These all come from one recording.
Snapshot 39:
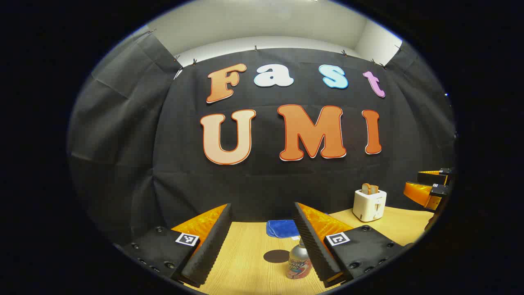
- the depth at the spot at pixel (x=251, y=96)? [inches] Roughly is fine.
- 27 inches
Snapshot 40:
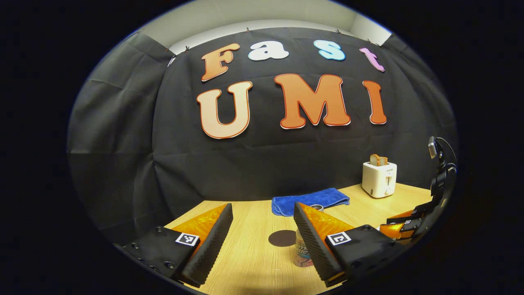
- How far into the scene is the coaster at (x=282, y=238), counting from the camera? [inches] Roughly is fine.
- 12 inches
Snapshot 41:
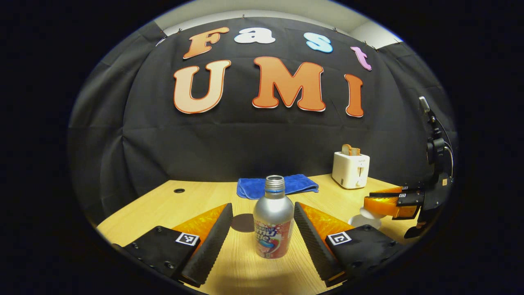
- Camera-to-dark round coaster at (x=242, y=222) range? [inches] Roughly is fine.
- 12 inches
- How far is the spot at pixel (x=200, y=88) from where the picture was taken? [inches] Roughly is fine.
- 20 inches
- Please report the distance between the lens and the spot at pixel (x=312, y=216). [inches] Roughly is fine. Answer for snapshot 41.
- 4 inches
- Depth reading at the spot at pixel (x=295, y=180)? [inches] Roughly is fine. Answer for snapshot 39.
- 23 inches
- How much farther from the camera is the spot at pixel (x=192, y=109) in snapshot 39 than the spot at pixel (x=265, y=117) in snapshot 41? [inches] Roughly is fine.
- 6 inches
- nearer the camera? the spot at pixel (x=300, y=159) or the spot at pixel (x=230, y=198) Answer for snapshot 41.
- the spot at pixel (x=230, y=198)
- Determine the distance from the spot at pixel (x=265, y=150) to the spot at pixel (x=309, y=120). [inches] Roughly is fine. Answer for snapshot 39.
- 11 inches
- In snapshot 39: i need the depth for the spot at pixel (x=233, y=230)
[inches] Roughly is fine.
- 20 inches
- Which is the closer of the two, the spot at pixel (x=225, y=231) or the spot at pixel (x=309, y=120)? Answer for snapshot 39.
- the spot at pixel (x=225, y=231)
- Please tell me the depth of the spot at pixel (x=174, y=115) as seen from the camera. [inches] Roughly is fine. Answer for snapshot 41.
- 20 inches
